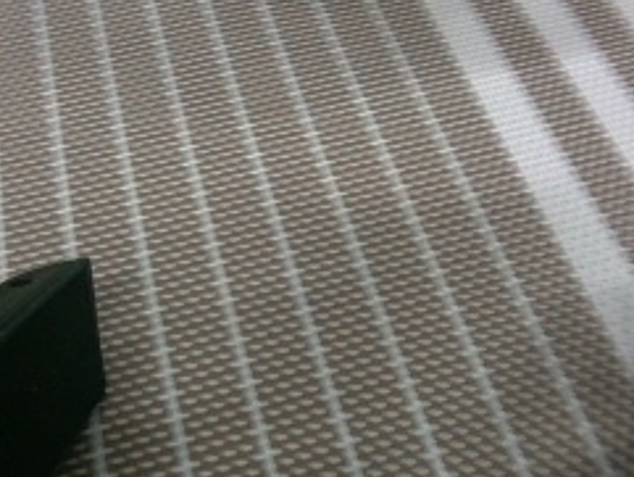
In camera coordinates, the spot at pixel (230, 459) has a depth of 10.5 centimetres.
Of the spot at pixel (309, 409) and the spot at pixel (22, 388), the one with the larger depth is the spot at pixel (309, 409).
The real-world distance between the spot at pixel (274, 254) and the placemat located at (314, 214) is approximately 1.3 centimetres.
In camera coordinates, the placemat located at (314, 214) has a depth of 13.1 centimetres.
The camera depth at the spot at pixel (395, 270) is 12.5 centimetres.
Seen from the camera, the spot at pixel (230, 143) lies at a depth of 14.0 centimetres.
Relative to the camera, the spot at pixel (274, 254) sits at a depth of 12.6 centimetres.
In this image, the depth of the spot at pixel (274, 64) is roughly 15.4 centimetres.
